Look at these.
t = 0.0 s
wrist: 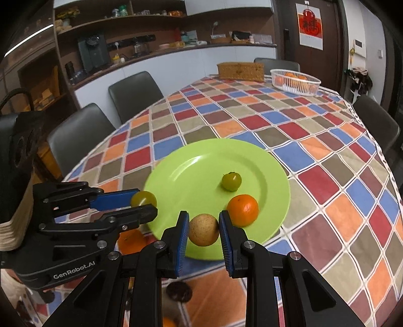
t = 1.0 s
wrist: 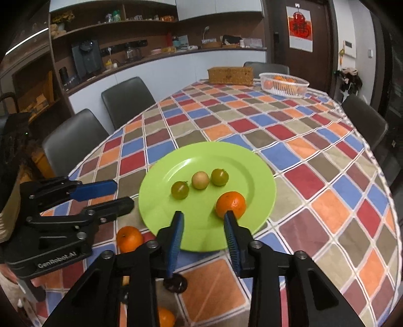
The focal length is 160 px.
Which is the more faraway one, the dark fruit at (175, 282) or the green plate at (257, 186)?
The green plate
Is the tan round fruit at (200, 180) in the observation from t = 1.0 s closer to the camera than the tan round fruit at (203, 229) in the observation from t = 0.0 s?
No
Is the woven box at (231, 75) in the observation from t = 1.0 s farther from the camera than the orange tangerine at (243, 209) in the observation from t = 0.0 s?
Yes
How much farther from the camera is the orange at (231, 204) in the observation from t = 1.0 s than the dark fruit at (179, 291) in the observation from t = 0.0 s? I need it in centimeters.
6.4 cm
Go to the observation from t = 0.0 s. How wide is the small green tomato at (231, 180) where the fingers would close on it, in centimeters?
2.8 cm
